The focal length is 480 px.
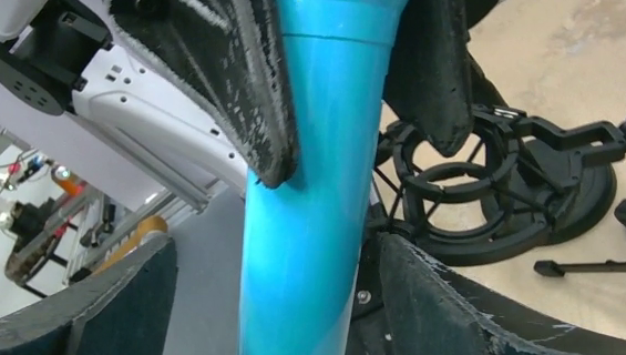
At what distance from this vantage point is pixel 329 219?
0.119m

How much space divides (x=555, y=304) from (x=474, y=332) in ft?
1.155

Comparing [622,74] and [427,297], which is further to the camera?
[622,74]

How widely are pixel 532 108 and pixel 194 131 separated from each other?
0.344 metres

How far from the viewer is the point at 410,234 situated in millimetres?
206

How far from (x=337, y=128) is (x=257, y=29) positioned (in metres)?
0.029

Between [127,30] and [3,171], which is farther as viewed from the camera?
[3,171]

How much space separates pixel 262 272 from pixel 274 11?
6.4 cm

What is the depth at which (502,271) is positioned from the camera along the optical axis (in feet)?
1.409

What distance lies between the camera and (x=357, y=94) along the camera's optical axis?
113mm

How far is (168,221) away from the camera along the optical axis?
0.899 m

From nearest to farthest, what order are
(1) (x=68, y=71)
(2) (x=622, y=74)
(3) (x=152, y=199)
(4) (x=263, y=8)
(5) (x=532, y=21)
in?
(4) (x=263, y=8)
(1) (x=68, y=71)
(2) (x=622, y=74)
(5) (x=532, y=21)
(3) (x=152, y=199)

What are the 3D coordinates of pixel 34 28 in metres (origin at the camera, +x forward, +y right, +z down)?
(0.400, -0.241, -0.129)

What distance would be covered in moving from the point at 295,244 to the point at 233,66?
1.79 inches

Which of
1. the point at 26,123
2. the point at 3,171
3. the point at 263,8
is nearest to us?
the point at 263,8

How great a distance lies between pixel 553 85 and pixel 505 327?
49.8 cm

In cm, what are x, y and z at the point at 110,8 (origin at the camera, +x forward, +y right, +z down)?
(13.5, -5.8, -4.8)

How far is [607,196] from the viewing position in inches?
15.74

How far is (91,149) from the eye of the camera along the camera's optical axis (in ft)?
3.007

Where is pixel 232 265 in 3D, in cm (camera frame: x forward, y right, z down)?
(68.7, -11.8, 12.7)

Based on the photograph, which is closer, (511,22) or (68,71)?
(68,71)

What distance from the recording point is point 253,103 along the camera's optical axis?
106 mm

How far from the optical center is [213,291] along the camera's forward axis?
0.681 meters
